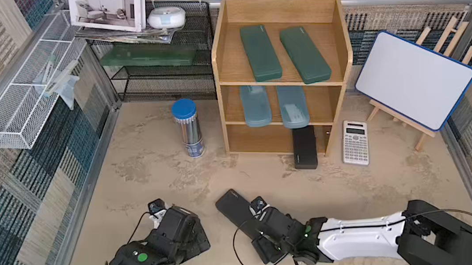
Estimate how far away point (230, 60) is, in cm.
87.4
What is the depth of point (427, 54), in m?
0.95
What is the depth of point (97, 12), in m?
0.83
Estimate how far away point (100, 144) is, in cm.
116.5
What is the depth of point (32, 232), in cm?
82.4
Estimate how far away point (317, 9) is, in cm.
93.5
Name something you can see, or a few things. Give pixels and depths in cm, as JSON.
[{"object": "blue-lid metal canister", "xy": [184, 109], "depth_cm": 93.5}, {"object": "blue-framed whiteboard", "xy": [428, 87], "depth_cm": 93.4}, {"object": "green tray on rack", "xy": [119, 54], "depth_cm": 100.8}, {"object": "wooden easel", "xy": [422, 132], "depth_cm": 103.2}, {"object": "black wire rack", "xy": [133, 83], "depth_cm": 120.2}, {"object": "wooden three-tier shelf", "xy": [283, 63], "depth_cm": 85.3}]
